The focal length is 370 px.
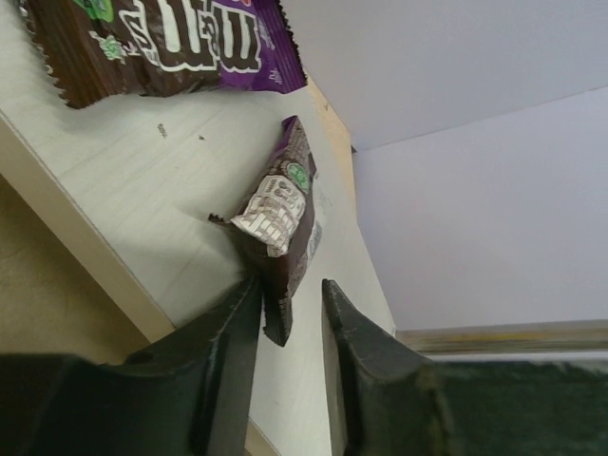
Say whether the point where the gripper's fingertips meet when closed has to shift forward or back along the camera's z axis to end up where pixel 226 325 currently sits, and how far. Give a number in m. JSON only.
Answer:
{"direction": "back", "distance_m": 0.049}

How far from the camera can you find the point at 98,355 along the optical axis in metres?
0.154

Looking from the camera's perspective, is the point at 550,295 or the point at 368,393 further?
the point at 550,295

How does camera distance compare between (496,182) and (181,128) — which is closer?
(181,128)

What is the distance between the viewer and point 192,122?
0.137 metres

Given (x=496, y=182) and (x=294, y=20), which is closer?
(x=294, y=20)

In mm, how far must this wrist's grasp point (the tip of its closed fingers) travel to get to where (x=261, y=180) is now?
48

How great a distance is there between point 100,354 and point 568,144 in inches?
23.41

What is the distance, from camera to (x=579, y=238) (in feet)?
1.536

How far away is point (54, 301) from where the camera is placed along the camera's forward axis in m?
0.142

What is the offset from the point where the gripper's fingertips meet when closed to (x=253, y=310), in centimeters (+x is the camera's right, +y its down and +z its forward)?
(-1.3, 0.5, -1.0)

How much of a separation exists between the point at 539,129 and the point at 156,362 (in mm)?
611

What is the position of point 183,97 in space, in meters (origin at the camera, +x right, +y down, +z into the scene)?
(-0.046, -0.049, 0.135)

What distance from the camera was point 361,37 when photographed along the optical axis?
41.6 centimetres

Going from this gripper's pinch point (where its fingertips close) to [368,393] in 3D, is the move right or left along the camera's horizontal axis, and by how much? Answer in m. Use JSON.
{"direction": "right", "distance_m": 0.018}

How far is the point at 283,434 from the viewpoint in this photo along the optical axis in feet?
0.513

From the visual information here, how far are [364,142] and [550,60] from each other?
27.5cm

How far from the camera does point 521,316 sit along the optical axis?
0.471 meters

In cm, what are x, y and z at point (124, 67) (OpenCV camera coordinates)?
(-4.8, -4.2, 9.5)

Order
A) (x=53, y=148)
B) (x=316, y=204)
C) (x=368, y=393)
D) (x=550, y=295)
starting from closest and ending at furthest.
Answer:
(x=368, y=393) → (x=53, y=148) → (x=316, y=204) → (x=550, y=295)

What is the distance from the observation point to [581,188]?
1.588 ft

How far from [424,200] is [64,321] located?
1.705 ft

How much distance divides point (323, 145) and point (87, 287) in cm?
17.2

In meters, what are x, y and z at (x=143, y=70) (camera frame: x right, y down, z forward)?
(-0.046, -0.045, 0.102)

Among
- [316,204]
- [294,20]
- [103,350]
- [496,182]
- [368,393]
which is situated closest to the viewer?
[368,393]

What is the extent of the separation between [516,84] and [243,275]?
0.518m

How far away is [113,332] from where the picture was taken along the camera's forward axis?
162 millimetres
